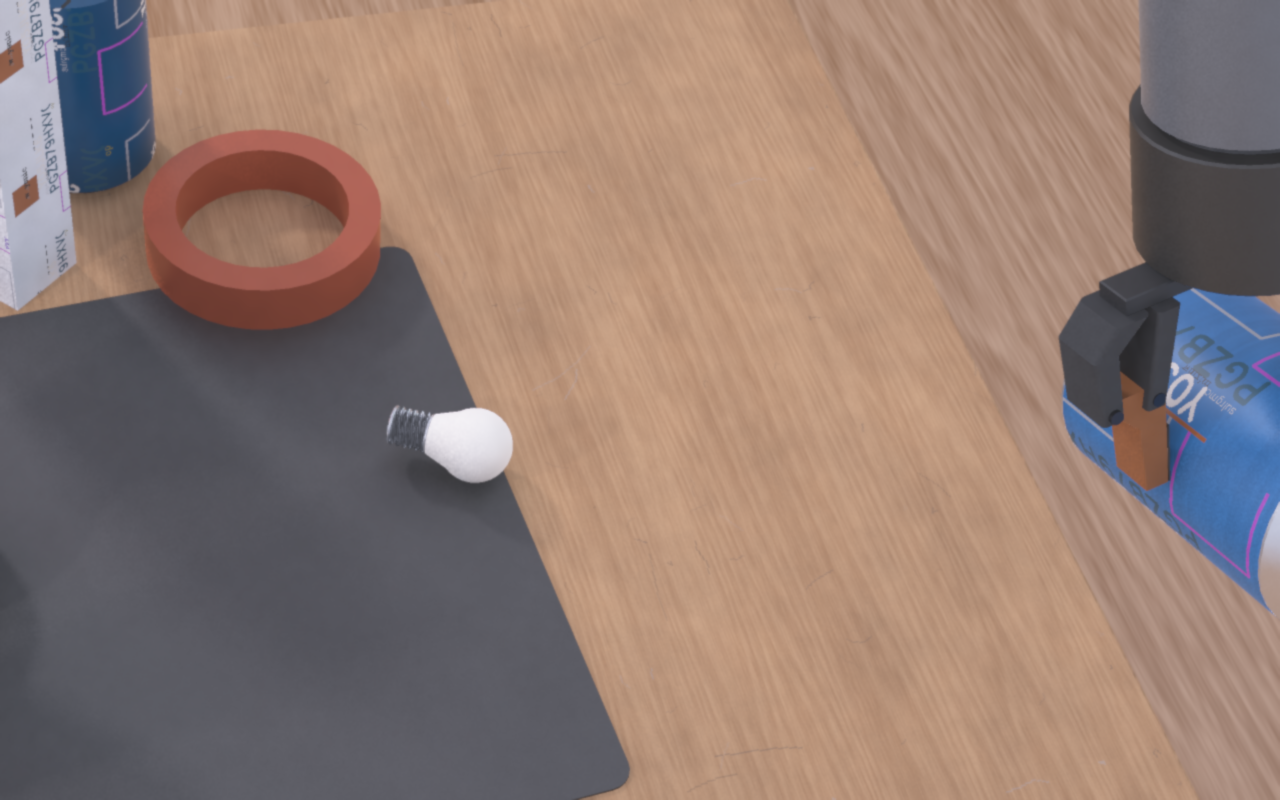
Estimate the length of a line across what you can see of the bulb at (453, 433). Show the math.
Actual size ≈ 5.3 cm
Edges: (397, 406), (508, 461)
Size in pixels = √((508 − 397)² + (461 − 406)²) = 124 px
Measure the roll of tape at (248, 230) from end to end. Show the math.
Actual size ≈ 10.2 cm
Edges: (144, 230), (380, 230)
Size in pixels = 380 − 144 = 236 px
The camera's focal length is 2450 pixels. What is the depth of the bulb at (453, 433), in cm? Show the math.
Depth = focal length × actual size ÷ size in pixels = 2450 × 5.3 ÷ 124 = 104.7 cm
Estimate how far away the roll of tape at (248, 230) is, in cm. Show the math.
Depth = focal length × actual size ÷ size in pixels = 2450 × 10.2 ÷ 236 = 105.9 cm
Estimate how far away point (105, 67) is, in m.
1.059
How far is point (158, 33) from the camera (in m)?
2.436
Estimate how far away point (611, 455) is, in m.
1.034
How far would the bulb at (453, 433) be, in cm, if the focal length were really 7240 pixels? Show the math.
Depth = focal length × actual size ÷ size in pixels = 7240 × 5.3 ÷ 124 = 309.5 cm
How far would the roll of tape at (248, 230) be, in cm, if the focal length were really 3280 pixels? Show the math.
Depth = focal length × actual size ÷ size in pixels = 3280 × 10.2 ÷ 236 = 141.8 cm
